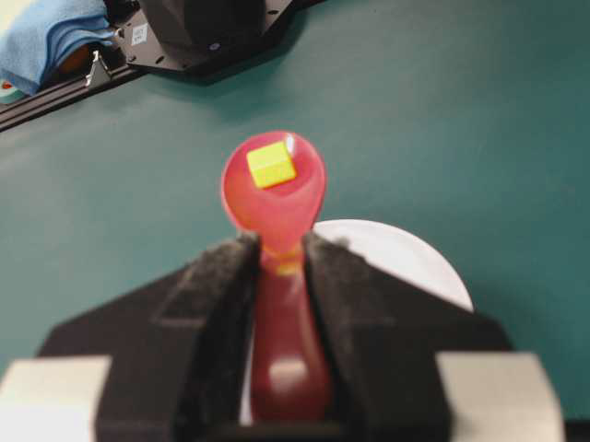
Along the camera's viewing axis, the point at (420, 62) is fifty-four centimetres out.
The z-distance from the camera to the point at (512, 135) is forty-five centimetres.
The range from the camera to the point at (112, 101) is sixty-five centimetres.
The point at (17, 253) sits fifty-four centimetres from the camera.
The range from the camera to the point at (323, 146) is fifty-one centimetres.
